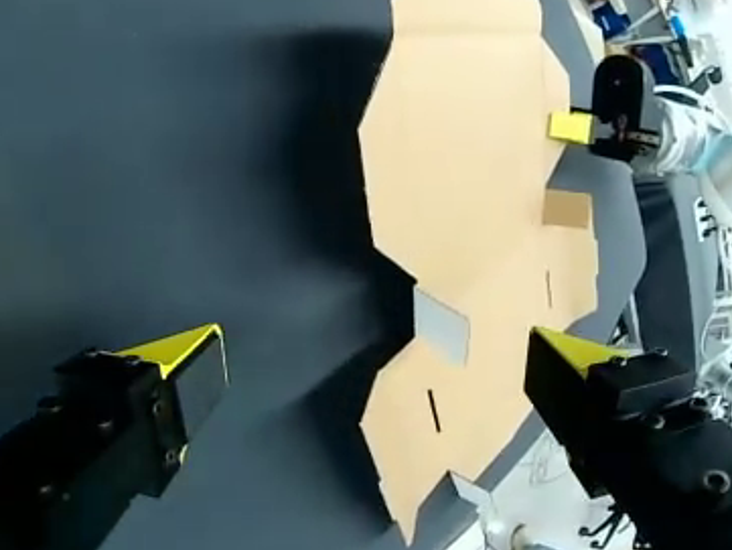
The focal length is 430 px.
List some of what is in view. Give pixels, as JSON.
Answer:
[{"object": "box", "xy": [463, 141]}]

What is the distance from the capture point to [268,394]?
0.775 ft

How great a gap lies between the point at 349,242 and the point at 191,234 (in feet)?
0.34

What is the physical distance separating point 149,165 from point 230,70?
80 mm

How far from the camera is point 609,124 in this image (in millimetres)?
360

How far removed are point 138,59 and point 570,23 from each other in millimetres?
749

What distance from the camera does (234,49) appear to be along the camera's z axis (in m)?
0.23

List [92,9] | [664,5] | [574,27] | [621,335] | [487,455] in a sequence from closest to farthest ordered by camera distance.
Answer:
1. [92,9]
2. [487,455]
3. [574,27]
4. [621,335]
5. [664,5]

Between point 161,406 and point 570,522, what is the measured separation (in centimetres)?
281.2

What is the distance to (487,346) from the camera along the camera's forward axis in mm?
347

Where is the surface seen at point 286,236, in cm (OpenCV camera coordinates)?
(-4.7, -2.2, 25.0)

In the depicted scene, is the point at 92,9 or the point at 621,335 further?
the point at 621,335

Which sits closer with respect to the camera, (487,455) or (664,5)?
(487,455)

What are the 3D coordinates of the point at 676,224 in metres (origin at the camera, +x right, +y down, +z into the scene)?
(0.931, -0.101, 1.042)

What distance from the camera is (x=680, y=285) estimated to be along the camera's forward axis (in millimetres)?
1092

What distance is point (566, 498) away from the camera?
202.4 centimetres

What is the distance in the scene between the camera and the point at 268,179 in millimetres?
244

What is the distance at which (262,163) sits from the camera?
0.791 feet
